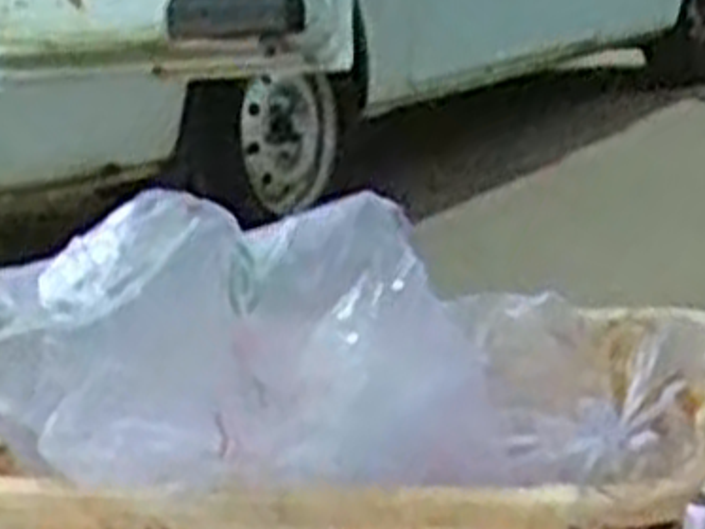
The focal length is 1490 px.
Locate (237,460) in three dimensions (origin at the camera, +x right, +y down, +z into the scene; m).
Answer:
(-0.081, 0.137, 1.038)

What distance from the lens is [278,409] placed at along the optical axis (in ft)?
3.553

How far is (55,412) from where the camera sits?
103.4 cm

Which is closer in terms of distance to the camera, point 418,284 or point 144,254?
point 144,254

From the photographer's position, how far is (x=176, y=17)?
2084 millimetres

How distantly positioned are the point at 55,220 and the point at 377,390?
1855 millimetres

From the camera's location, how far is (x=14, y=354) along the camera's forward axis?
1.011m

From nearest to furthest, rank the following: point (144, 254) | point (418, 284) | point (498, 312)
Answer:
point (144, 254), point (418, 284), point (498, 312)

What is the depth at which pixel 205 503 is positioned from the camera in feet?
3.429

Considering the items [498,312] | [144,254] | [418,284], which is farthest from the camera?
[498,312]

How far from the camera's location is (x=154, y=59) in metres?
2.150

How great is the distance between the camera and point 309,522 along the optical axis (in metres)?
1.047

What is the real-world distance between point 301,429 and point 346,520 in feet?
0.290

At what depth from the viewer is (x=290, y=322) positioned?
3.612ft

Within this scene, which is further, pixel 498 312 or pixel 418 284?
pixel 498 312

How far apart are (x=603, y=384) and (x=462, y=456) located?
6.91 inches

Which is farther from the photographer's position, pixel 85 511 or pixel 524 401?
pixel 524 401

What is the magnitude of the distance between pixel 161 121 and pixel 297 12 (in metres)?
0.708

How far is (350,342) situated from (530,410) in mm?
230

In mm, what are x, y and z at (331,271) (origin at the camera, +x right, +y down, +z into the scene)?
(-16, 5, 1127)

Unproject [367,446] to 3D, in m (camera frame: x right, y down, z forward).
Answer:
(0.012, 0.140, 1.136)

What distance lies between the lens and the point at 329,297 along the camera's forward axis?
1.124 meters

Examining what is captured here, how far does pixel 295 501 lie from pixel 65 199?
190.0 centimetres
